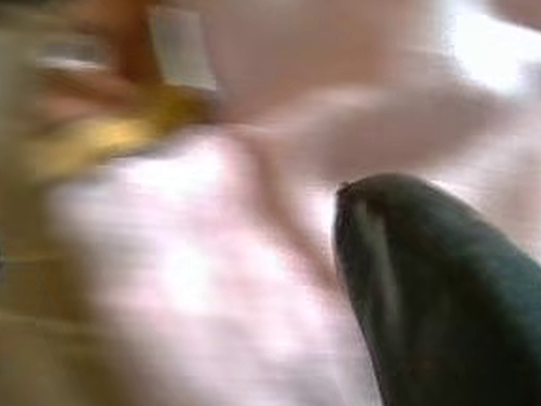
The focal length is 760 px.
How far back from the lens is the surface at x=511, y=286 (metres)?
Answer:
0.070
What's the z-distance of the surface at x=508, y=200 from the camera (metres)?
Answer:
0.203
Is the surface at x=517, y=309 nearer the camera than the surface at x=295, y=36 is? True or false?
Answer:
True.
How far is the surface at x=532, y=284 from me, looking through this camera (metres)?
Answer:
0.071
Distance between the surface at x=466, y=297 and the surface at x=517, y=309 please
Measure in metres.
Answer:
0.005
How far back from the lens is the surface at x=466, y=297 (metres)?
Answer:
0.072
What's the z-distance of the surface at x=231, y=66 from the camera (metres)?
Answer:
0.205
